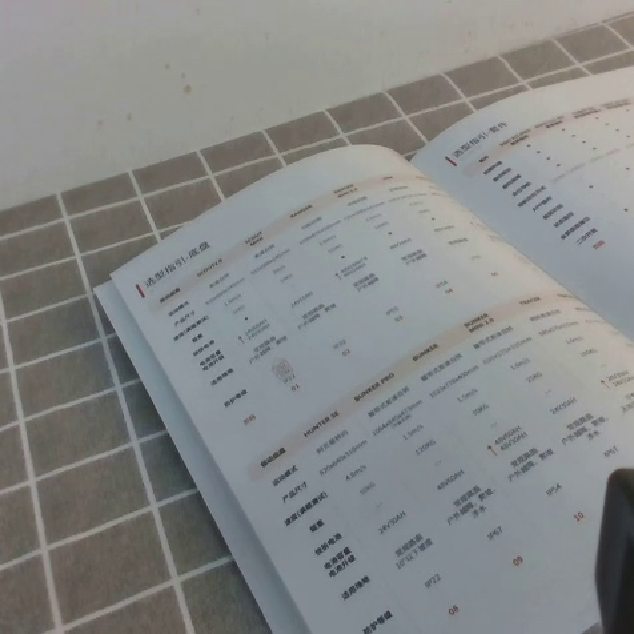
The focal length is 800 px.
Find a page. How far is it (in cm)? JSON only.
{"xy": [414, 414], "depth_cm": 34.4}
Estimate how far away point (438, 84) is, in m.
0.61
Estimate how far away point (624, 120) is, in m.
0.52
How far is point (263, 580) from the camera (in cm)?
33.1
